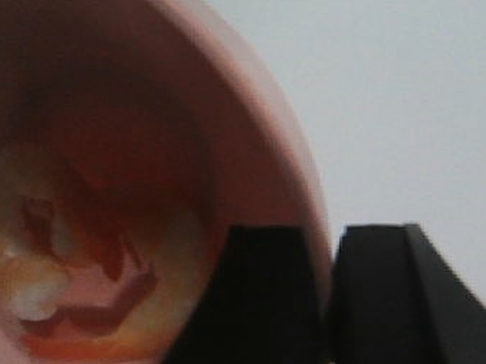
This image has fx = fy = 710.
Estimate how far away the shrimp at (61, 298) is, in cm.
16.0
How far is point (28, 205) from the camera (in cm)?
16.3
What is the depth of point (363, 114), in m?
0.363
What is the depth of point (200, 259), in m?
0.162
